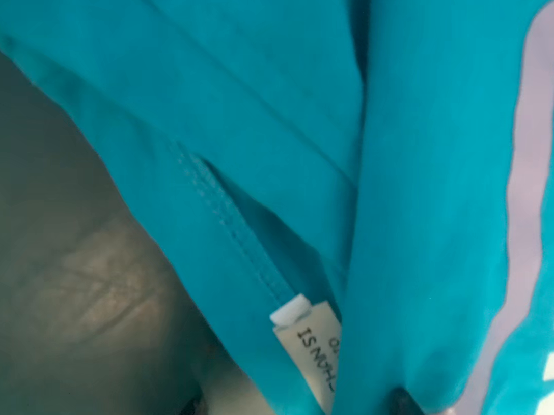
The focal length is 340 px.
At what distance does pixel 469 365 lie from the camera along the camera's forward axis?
9.2 cm

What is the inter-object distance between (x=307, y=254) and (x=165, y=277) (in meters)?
0.035

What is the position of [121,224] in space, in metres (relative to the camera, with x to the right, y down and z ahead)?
(-0.036, 0.003, 0.083)

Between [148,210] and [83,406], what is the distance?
0.185ft

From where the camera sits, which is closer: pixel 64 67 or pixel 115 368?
pixel 64 67

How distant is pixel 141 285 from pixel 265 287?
0.030m

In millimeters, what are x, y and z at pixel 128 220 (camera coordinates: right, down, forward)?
(-34, 3, 83)

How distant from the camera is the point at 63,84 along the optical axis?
0.235 ft

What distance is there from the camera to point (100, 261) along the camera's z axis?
8.6 centimetres

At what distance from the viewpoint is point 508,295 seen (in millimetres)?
90

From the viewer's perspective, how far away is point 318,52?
68mm

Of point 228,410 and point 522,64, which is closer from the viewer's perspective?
point 522,64

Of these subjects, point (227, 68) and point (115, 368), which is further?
point (115, 368)

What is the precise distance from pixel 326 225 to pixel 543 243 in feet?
0.199

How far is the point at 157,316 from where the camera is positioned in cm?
9.1

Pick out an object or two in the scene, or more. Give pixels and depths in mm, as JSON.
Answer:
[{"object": "neck label", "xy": [307, 351], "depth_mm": 91}]

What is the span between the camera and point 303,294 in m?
0.086

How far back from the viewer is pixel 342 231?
0.080 m
